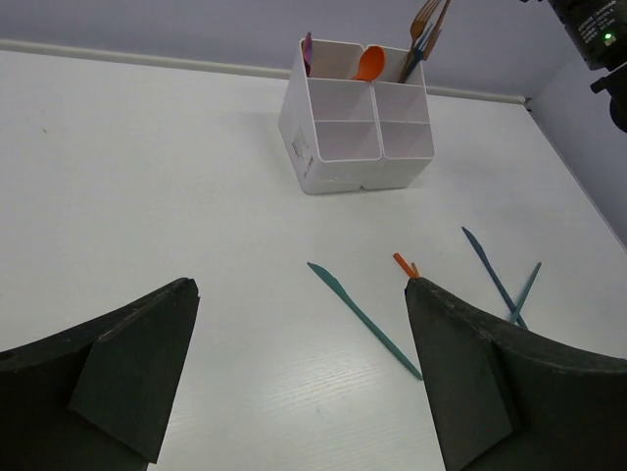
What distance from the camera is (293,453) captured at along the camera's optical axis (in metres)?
0.359

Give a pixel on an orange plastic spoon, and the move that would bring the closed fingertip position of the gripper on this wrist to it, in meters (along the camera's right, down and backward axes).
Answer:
(368, 63), offset (0.074, -0.248, -0.348)

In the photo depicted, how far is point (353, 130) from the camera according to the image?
0.502 meters

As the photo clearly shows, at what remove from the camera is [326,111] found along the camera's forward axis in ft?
1.684

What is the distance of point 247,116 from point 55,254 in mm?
315

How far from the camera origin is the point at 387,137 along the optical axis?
0.535 meters

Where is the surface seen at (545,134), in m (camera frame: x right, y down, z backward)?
(0.509, -0.236, -0.844)

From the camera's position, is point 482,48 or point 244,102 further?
point 482,48

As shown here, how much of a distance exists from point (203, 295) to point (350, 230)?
0.214 m

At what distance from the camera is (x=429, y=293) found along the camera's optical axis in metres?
0.127

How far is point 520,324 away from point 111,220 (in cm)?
54.1

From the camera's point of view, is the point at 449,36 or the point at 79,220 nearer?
the point at 79,220

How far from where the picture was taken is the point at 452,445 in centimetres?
10.6

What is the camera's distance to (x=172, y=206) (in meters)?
0.449

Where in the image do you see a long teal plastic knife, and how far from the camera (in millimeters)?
(364,320), 455 millimeters

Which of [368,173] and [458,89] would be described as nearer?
[368,173]

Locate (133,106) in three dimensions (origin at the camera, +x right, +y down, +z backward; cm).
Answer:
(-24.2, -17.8, -50.4)

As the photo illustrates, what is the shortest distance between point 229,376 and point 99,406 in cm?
31.1

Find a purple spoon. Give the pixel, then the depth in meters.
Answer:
[308, 49], 0.477 meters

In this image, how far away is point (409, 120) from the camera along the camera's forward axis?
1.852ft
